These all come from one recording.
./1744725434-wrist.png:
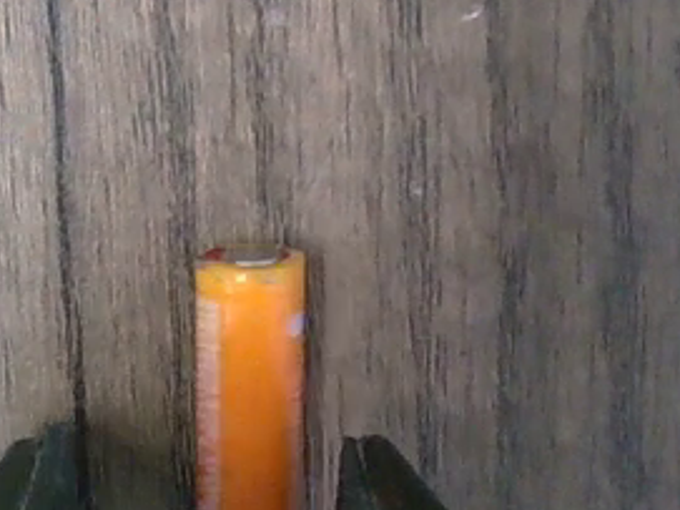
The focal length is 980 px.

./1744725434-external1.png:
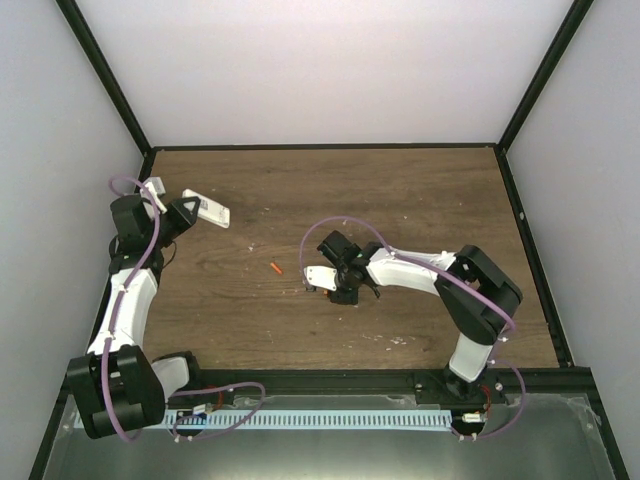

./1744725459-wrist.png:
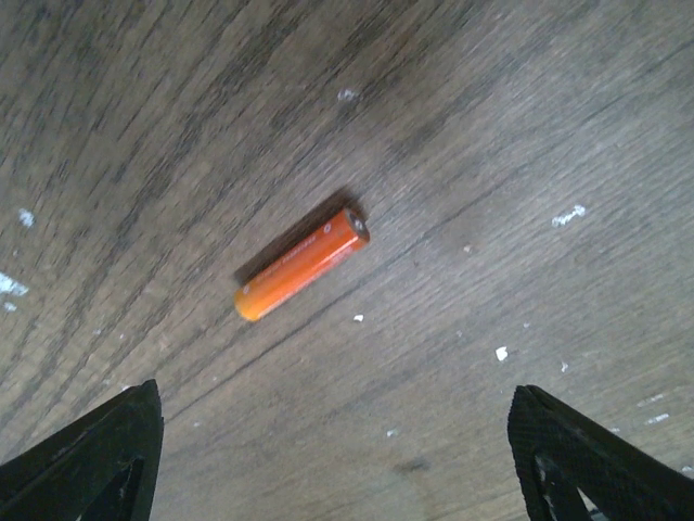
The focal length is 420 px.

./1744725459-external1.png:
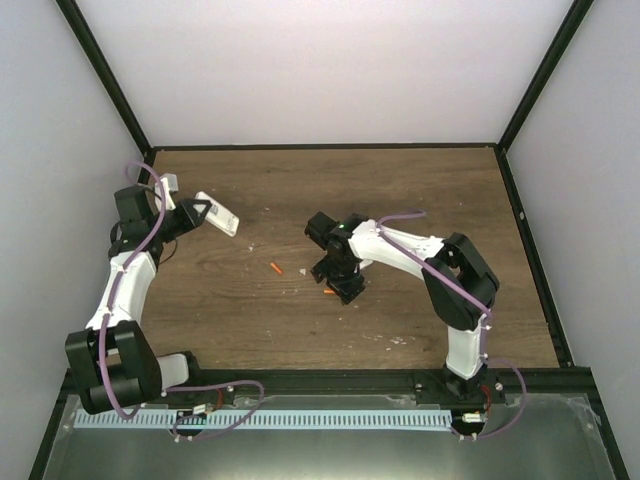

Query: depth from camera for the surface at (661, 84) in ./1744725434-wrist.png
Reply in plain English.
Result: By my estimate, the surface at (661, 84) in ./1744725434-wrist.png is 4.2 in from the camera.
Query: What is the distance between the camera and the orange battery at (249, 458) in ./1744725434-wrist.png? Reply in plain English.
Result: The orange battery at (249, 458) in ./1744725434-wrist.png lies at roughly 3.8 in from the camera.
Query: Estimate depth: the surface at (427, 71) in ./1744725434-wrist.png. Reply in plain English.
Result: The surface at (427, 71) in ./1744725434-wrist.png lies at roughly 3.9 in from the camera.
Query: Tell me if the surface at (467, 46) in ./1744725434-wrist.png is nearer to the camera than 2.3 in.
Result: no
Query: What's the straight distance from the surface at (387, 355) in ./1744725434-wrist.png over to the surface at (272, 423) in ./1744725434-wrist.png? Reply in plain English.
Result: The actual distance between the surface at (387, 355) in ./1744725434-wrist.png and the surface at (272, 423) in ./1744725434-wrist.png is close to 0.6 in.
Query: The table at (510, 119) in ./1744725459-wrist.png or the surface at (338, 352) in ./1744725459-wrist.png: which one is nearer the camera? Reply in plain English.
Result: Of the table at (510, 119) in ./1744725459-wrist.png and the surface at (338, 352) in ./1744725459-wrist.png, nearest the camera position is the table at (510, 119) in ./1744725459-wrist.png.
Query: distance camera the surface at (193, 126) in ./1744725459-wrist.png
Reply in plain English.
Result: The surface at (193, 126) in ./1744725459-wrist.png is at a depth of 3.9 in.
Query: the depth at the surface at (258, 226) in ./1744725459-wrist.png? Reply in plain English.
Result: From the lens, the surface at (258, 226) in ./1744725459-wrist.png is about 4.5 in away.
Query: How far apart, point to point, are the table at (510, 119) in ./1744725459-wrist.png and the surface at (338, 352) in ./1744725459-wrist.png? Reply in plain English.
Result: The surface at (338, 352) in ./1744725459-wrist.png lies at a distance from the table at (510, 119) in ./1744725459-wrist.png of about 3.4 in.
